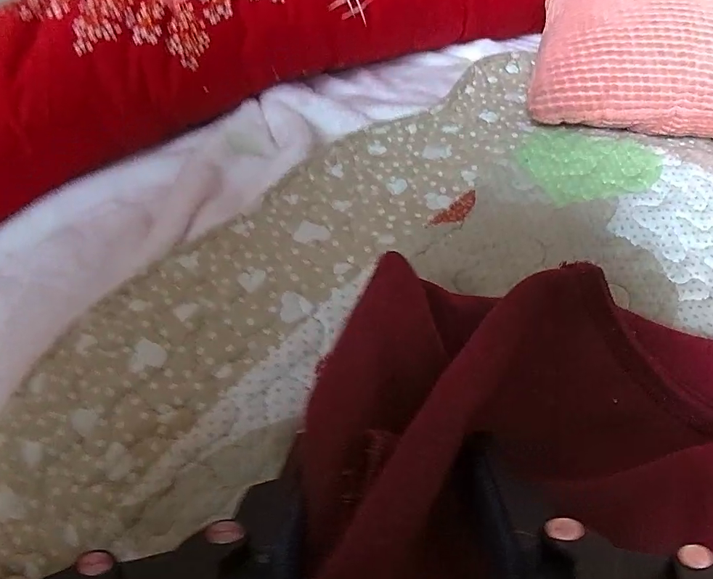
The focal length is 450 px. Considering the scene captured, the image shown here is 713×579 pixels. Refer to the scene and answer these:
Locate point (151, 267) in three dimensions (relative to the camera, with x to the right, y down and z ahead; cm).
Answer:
(-9.0, -1.1, 18.3)

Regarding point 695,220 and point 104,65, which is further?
point 104,65

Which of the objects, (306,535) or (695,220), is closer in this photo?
(306,535)

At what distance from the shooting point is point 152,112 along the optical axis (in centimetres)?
27.9

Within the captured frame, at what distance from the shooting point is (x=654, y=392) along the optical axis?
121 mm

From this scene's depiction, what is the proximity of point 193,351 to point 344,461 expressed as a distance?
7.8 centimetres

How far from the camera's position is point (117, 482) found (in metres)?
0.12

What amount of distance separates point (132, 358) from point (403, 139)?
17.7cm

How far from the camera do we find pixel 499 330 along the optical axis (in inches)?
4.64

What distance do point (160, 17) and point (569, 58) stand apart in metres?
0.26

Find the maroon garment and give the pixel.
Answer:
(635, 530)

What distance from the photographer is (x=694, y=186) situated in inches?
7.27

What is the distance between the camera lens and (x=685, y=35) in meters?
0.18

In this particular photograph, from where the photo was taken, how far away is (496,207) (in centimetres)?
19.5

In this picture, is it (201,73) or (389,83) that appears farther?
(389,83)

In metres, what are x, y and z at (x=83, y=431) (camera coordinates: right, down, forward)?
(-0.099, 0.048, 0.134)

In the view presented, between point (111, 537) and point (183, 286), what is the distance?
0.333ft

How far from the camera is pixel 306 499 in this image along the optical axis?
0.298ft
